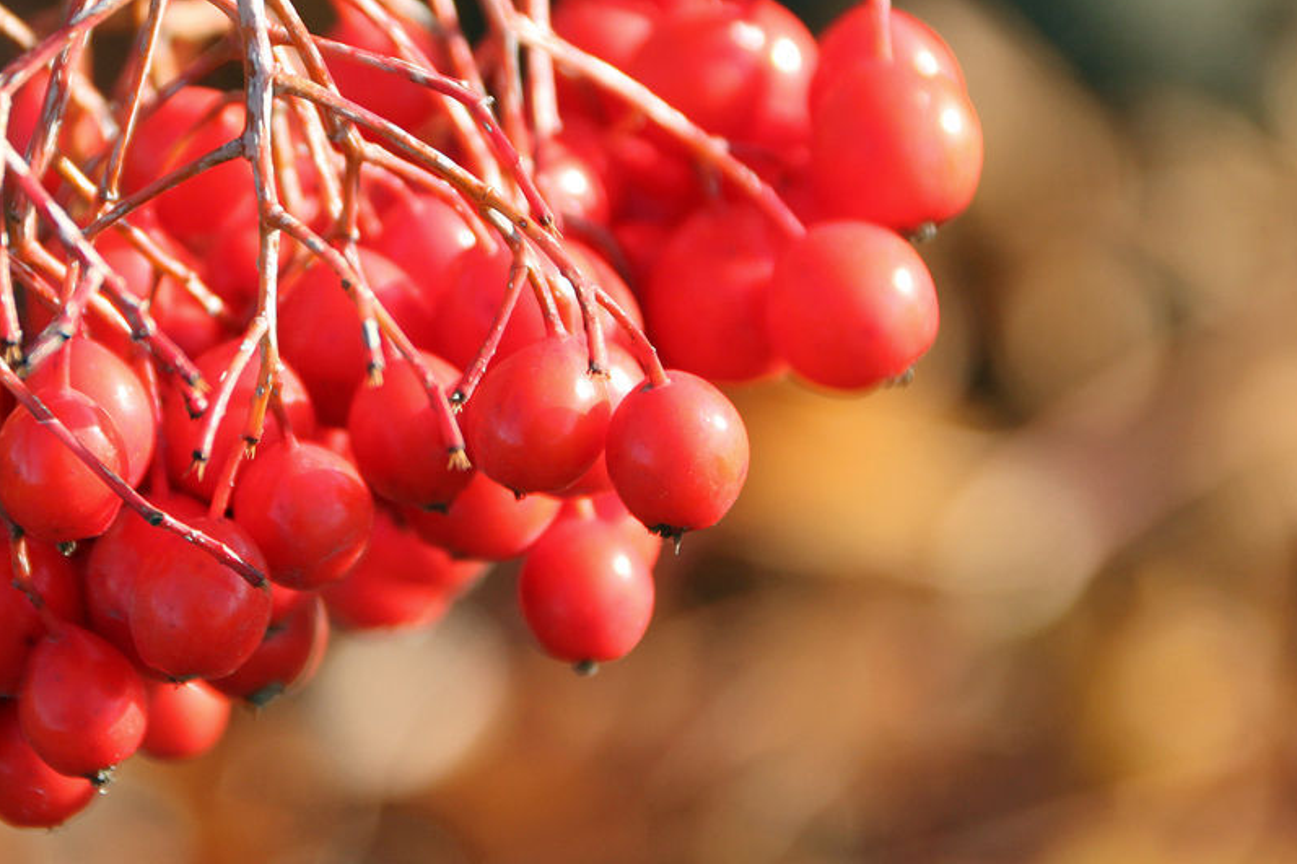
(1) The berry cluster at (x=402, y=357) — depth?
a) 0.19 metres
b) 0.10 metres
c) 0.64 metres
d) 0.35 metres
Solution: b
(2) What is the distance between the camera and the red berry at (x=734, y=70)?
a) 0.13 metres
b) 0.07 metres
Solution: a
